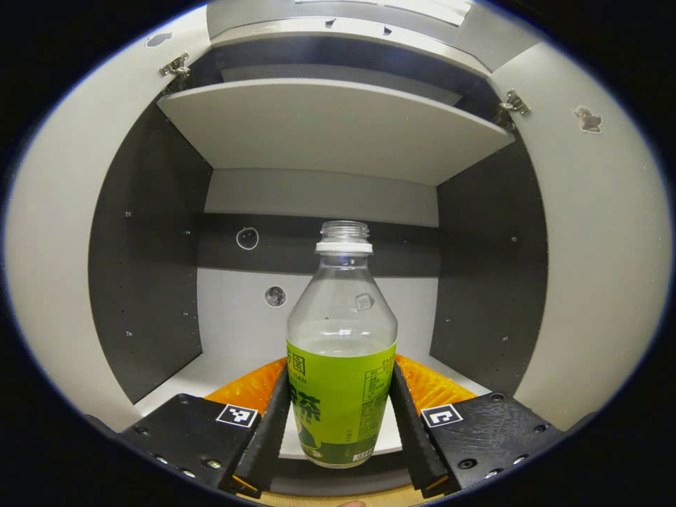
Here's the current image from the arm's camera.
### Is the bottle seen at column 341, row 352 out past 2 inches from the camera? Answer yes or no.
yes

### Give an estimate of the distance between the open cabinet seen at column 497, row 296 and the bottle seen at column 341, row 352.
11 inches

### The point at column 500, row 130 is how far from the camera?
8 inches

### So how far away from us is the open cabinet seen at column 497, row 296 in this picture?
10 inches

### What's the range from the camera to the point at column 395, row 291?
16 inches

### Ranking the point at column 162, row 251 and the point at column 317, row 402 by distance from the camera, which comes out farther?
the point at column 162, row 251

